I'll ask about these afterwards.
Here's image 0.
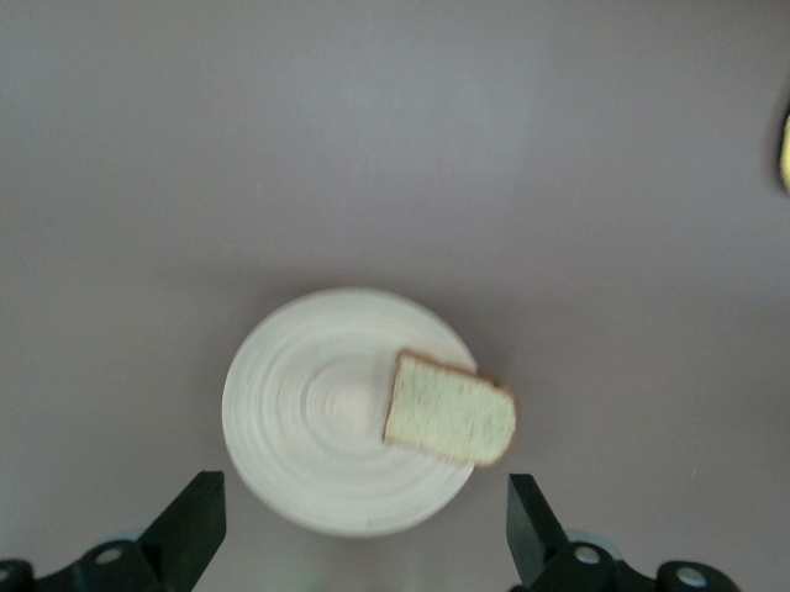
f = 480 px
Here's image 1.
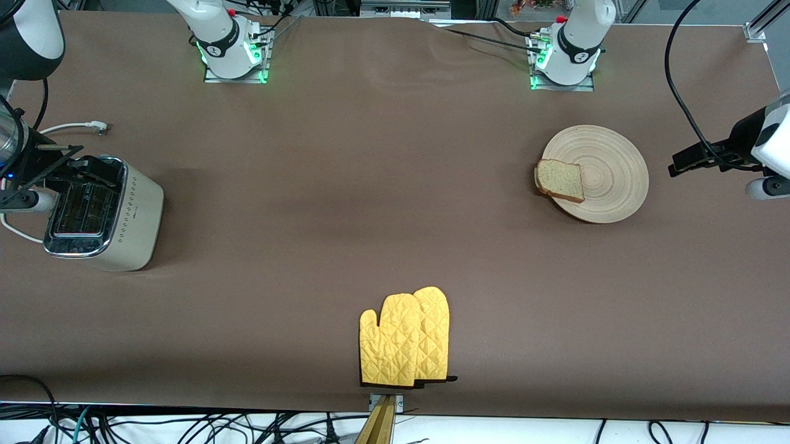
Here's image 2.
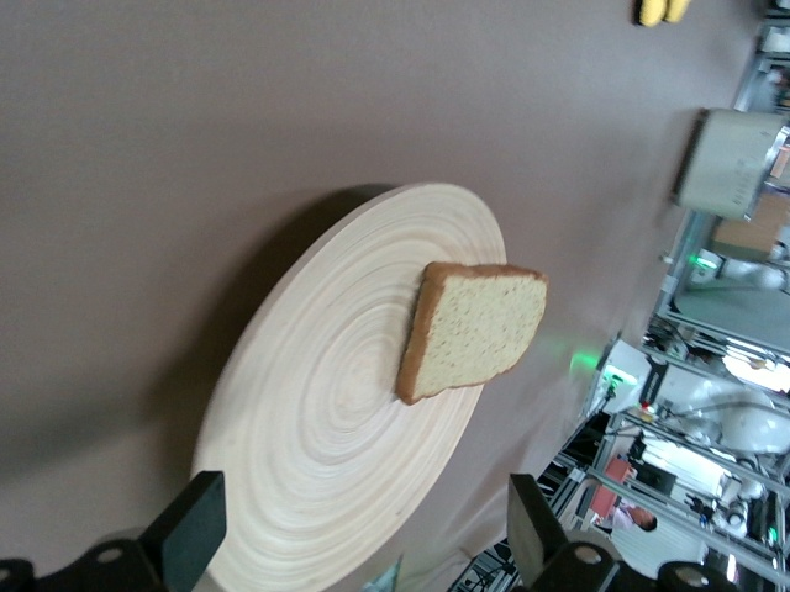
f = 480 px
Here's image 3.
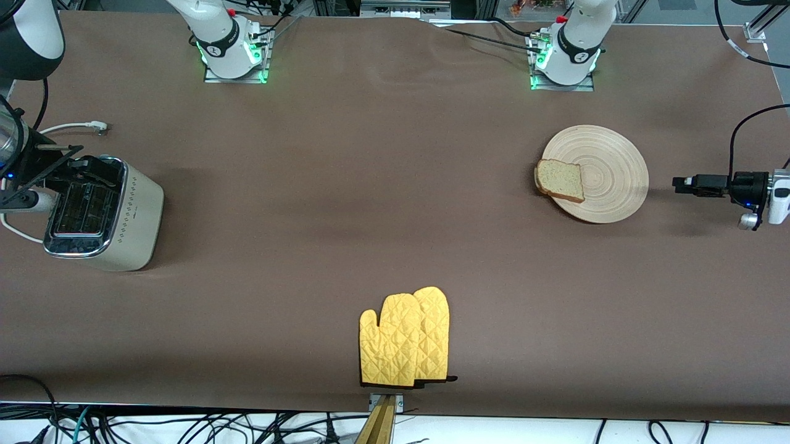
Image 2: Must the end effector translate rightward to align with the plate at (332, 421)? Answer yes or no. no
